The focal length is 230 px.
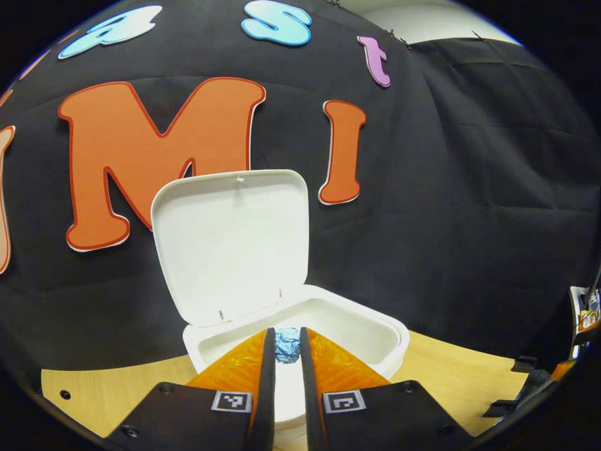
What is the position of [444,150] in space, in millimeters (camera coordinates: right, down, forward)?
(415, -250, 510)

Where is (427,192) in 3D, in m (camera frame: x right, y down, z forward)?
(0.352, -0.109, 0.543)

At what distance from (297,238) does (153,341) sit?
423mm

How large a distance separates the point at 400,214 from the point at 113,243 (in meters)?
0.67

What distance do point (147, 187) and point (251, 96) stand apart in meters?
0.26

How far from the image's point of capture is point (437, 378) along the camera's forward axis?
31.2 centimetres

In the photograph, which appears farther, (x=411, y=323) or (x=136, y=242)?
(x=411, y=323)

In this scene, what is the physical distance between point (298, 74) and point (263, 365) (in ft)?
1.77

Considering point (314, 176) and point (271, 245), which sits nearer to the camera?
point (271, 245)

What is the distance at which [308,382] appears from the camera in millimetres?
76

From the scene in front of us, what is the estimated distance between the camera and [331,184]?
0.50m

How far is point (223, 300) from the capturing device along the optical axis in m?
0.25

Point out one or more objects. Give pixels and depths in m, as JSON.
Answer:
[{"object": "bluish crumpled paper", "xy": [287, 346], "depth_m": 0.117}, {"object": "white desktop bin", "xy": [380, 332], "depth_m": 0.235}]

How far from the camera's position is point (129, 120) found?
23.0cm

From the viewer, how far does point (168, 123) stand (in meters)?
0.27

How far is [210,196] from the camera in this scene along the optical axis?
223mm

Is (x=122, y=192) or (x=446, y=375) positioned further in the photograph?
(x=446, y=375)

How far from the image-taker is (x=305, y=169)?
45.4cm
